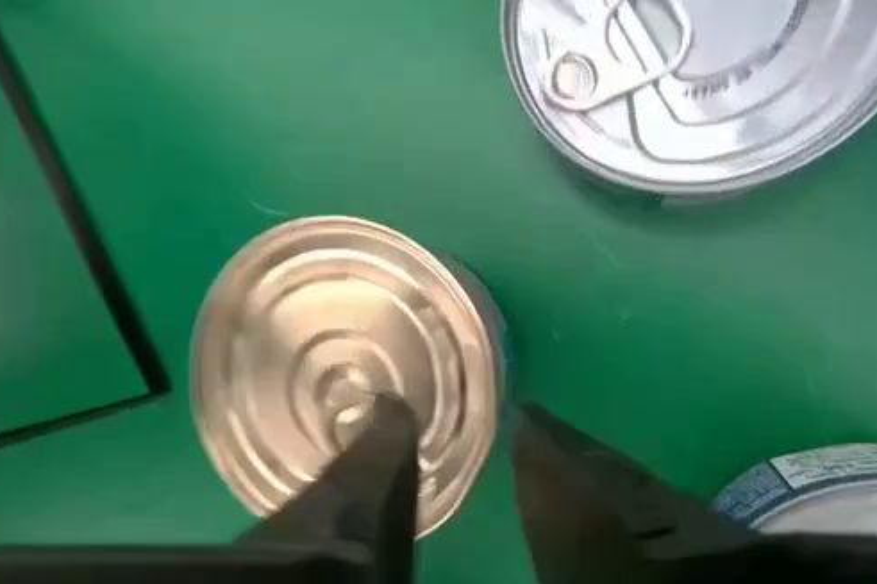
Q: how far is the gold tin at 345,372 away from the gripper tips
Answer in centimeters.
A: ~3.1 centimeters
